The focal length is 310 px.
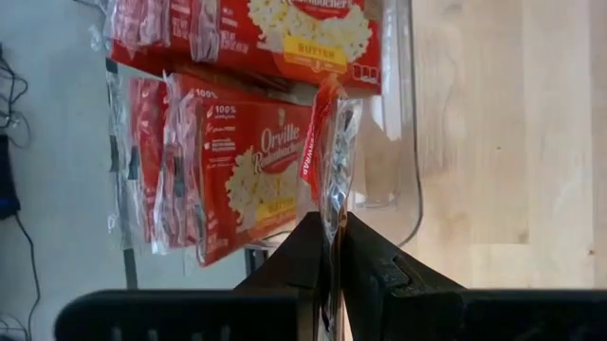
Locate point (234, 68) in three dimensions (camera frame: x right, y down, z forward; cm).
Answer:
(-5.0, -7.4, 21.5)

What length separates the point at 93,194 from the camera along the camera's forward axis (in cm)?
157.3

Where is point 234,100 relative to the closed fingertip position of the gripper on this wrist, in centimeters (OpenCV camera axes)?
(-5.5, -6.5, 8.4)

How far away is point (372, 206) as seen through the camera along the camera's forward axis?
306 mm

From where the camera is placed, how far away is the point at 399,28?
0.941 ft

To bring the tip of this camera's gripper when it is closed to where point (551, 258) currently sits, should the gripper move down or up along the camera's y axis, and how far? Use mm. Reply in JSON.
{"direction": "down", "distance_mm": 54}

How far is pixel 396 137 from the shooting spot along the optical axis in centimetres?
29.4

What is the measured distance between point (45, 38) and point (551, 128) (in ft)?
7.145

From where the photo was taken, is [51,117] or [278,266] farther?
[51,117]

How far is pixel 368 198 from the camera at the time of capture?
30.6 cm

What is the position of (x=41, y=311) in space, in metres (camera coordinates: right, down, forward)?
(-1.529, 0.795, 1.757)

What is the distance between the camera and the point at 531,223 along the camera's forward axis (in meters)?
0.265

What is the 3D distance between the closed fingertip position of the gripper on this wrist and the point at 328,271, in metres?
0.030

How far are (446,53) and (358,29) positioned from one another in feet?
0.278

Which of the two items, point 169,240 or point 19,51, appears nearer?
point 169,240

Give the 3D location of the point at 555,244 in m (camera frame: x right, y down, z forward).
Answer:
(0.214, 0.061, 0.261)

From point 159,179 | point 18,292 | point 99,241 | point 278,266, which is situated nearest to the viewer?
point 278,266

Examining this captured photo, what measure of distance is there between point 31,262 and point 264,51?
2.273 metres

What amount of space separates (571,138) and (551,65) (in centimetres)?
6.3

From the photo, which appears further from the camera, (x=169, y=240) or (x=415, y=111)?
(x=415, y=111)

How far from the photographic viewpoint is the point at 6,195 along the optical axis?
5.683 feet

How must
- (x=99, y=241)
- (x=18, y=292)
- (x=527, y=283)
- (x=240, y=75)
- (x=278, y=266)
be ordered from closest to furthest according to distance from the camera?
(x=278, y=266) → (x=240, y=75) → (x=527, y=283) → (x=99, y=241) → (x=18, y=292)

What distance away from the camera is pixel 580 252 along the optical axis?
25.5 centimetres

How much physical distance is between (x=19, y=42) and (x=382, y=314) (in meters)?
2.360

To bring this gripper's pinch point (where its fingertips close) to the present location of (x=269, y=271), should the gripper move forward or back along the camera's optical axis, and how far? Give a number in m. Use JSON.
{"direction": "back", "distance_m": 0.046}

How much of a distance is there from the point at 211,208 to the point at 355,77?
165 millimetres

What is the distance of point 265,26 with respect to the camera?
0.213 metres
